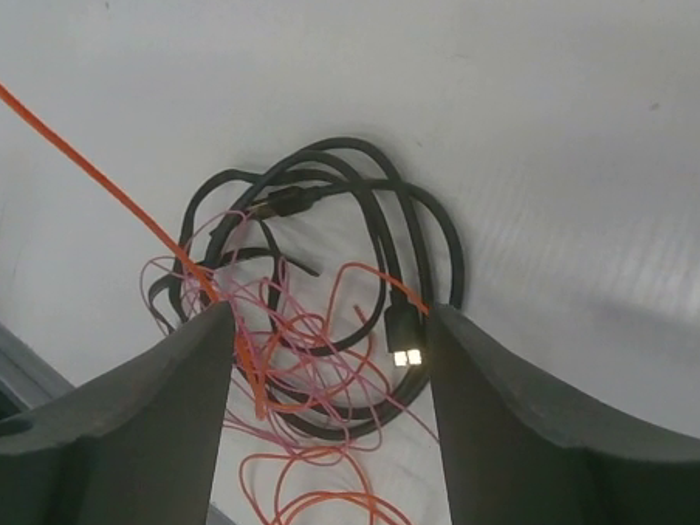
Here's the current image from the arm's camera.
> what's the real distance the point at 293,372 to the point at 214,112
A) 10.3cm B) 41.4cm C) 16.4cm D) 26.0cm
C) 16.4cm
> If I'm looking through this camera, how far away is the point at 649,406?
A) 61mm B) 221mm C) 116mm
B) 221mm
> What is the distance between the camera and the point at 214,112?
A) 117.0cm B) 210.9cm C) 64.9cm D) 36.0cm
D) 36.0cm
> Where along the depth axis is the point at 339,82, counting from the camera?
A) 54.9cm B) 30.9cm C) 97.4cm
B) 30.9cm
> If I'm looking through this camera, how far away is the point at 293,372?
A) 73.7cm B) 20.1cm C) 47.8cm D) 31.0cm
D) 31.0cm
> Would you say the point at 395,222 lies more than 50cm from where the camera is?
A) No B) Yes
A) No
